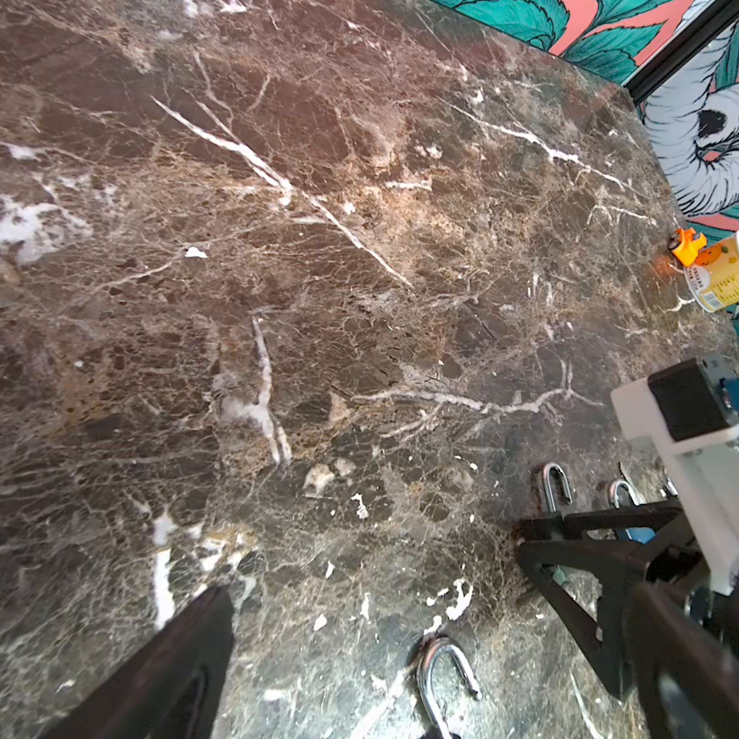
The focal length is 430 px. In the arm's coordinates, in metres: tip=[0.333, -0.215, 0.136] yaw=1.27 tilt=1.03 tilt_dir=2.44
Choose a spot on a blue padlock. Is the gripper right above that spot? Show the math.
Blue padlock: pixel (439, 645)
Spot straight below the gripper: (266, 597)
Offset right in the image: about 0.087 m
Offset up in the image: about -0.022 m
Image right, in the arm's axes = (cos(yaw), sin(yaw)) = (cos(1.27), sin(1.27)) = (0.296, 0.955)
Image up, in the arm's axes = (-sin(yaw), cos(yaw)) = (-0.955, 0.296)
Move = offset right * image right + offset up * image up = 0.087 * (0.296, 0.955) + (-0.022) * (-0.955, 0.296) = (0.047, 0.077) m
Target = tip + move = (0.333, -0.215) + (0.047, 0.077) = (0.380, -0.138) m
Length of the move = sqrt(0.047^2 + 0.077^2) = 0.090 m
Lined up (within 0.02 m)? 0.090 >= 0.02, so no
